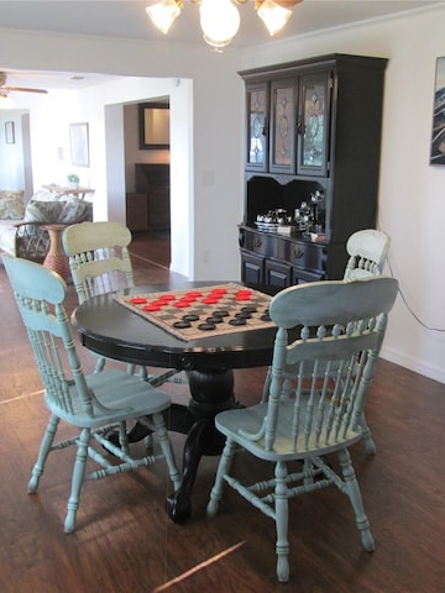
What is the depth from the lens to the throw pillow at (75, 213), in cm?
649.6
